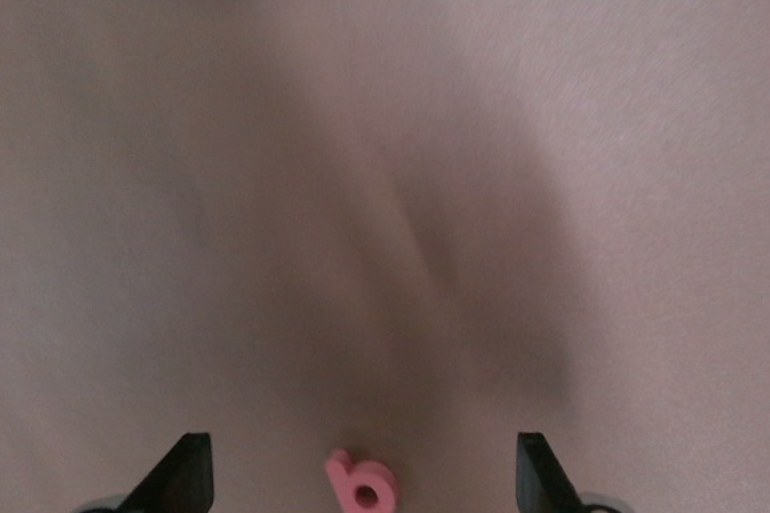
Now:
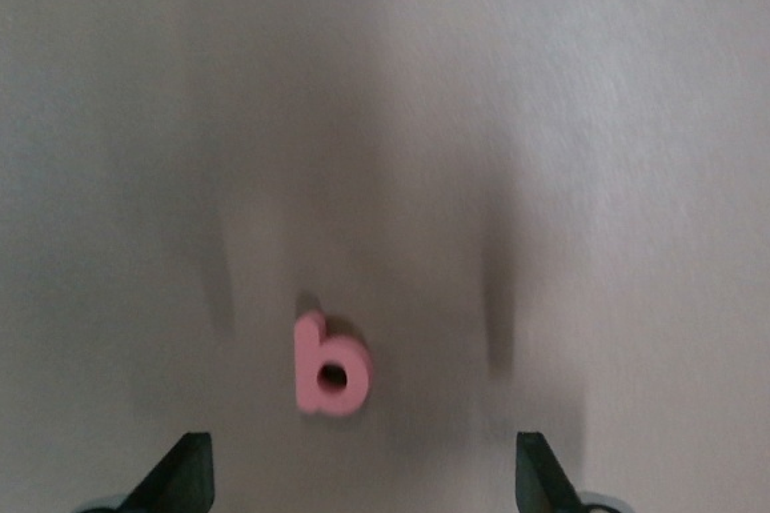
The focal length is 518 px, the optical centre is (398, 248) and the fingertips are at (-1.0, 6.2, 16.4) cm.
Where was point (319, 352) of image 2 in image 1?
[349, 480]
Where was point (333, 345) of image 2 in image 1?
[360, 474]
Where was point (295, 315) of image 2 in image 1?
[325, 455]
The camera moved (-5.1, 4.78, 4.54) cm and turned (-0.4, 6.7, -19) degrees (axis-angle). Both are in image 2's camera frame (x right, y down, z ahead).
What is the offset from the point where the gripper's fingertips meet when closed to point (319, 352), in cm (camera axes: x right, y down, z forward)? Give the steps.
Same point in image 1: (349, 480)
Lens distortion: small
With the camera's turn undone = (349, 480) rotated by (0.4, -6.7, 19) degrees = (214, 443)
Shift in x = 214 - 319 = -105 px
Pixels from centre = 214 - 398 = -184 px
Depth = (focal length * move right - pixels from centre * move ahead) / shift = (518 * (-5.1) - (-184) * 4.54) / (-105) = (-2641.8 - (-835.36)) / (-105) = -1806.44 / (-105) = 17.2 cm
Right of the camera = (x - centre x) * depth / focal length = (319 - 398) * 17.2 / 518 = -2.6 cm
Down from the camera = (y - centre y) * depth / focal length = (352 - 248) * 17.2 / 518 = 3.5 cm
Offset = (right, down, depth) - fingertips = (-2.6, 3.5, 17.2) - (-1.0, 6.2, 16.4) = (-1.6, -2.7, 0.8) cm
Between the fingers? no
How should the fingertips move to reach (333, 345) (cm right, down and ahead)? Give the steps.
Same point in image 1: (360, 474)
Lens distortion: small
With the camera's turn undone = (360, 474) rotated by (0.4, -6.7, 19) degrees = (227, 440)
Shift in x = 227 - 333 = -106 px
Pixels from centre = 227 - 398 = -171 px
Depth = (focal length * move right - pixels from centre * move ahead) / shift = (518 * (-5.1) - (-171) * 4.54) / (-106) = (-2641.8 - (-776.34)) / (-106) = -1865.46 / (-106) = 17.6 cm
Right of the camera = (x - centre x) * depth / focal length = (333 - 398) * 17.6 / 518 = -2.2 cm
Down from the camera = (y - centre y) * depth / focal length = (345 - 248) * 17.6 / 518 = 3.3 cm
Offset = (right, down, depth) - fingertips = (-2.2, 3.3, 17.6) - (-1.0, 6.2, 16.4) = (-1.2, -2.9, 1.2) cm
Between the fingers? no
